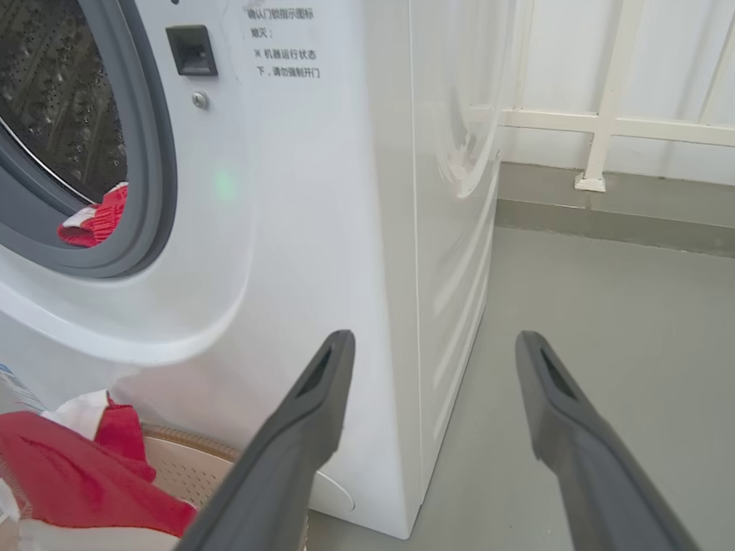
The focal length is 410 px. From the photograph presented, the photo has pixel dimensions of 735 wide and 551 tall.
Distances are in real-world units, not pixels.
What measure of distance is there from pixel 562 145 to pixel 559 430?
120.0 centimetres

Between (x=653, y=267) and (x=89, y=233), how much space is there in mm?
992

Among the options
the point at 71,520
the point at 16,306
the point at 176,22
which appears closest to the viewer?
the point at 176,22

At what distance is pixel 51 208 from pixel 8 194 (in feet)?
0.112

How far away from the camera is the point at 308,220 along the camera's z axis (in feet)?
0.719

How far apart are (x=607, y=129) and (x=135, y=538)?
3.738 feet

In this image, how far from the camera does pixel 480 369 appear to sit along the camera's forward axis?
0.641 m

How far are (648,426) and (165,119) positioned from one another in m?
0.655

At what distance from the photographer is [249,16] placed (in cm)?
17.4

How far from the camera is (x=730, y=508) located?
410mm

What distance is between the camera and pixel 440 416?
0.468 meters

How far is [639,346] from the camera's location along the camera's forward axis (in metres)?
0.651

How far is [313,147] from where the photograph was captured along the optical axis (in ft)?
0.639

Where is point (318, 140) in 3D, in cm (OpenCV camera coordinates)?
(-2.1, -6.0, 19.1)

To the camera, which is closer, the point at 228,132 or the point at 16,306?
the point at 228,132

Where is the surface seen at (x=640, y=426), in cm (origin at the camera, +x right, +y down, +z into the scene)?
(39.2, 21.7, 52.1)

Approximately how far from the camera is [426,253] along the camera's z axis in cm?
28.8

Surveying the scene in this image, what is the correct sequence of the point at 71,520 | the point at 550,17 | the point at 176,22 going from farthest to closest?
the point at 550,17 → the point at 71,520 → the point at 176,22

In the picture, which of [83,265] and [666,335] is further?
[666,335]

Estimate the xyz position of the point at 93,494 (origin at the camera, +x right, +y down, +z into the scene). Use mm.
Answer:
(-186, 149, 284)

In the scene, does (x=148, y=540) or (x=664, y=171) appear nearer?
(x=148, y=540)

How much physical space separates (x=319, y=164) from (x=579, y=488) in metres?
0.172

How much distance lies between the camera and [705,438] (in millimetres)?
492
